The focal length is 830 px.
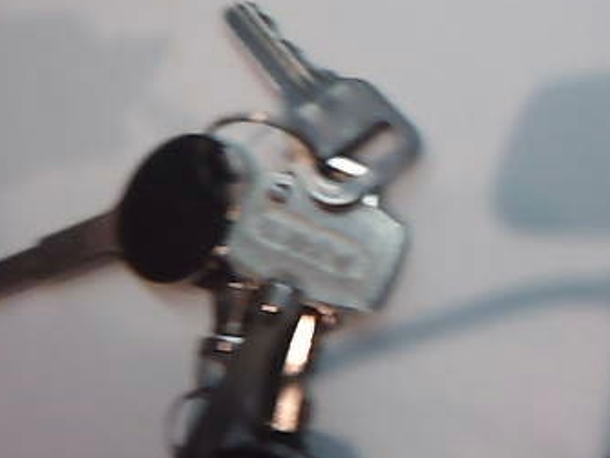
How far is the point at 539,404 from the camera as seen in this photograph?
126 mm

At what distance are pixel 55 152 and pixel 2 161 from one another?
14mm

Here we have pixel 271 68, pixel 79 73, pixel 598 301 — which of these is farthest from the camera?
pixel 79 73

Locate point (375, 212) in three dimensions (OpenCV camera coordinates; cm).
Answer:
(1.2, -0.3, 13.9)

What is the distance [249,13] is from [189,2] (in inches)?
0.58

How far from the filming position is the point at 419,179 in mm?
138

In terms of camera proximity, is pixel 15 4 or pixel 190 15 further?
pixel 15 4

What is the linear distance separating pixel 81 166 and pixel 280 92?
46 mm

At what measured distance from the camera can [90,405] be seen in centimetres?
16.2

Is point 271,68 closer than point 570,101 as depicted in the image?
No

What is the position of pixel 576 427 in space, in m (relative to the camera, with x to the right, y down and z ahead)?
(0.040, 0.029, 0.123)

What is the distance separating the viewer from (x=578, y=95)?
128 millimetres

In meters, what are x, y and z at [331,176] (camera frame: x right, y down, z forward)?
(0.005, -0.009, 0.142)

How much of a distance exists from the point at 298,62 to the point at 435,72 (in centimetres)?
2.6

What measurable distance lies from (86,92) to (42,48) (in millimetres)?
17

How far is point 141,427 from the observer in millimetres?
157

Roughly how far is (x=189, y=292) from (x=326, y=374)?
0.101 ft

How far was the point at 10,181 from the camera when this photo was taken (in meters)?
0.178

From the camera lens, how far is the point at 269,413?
0.450 feet

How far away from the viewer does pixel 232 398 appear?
138 millimetres

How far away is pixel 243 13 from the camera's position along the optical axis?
157 mm

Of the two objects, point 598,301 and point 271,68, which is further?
point 271,68

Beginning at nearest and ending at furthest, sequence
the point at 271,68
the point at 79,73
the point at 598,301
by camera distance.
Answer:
the point at 598,301, the point at 271,68, the point at 79,73
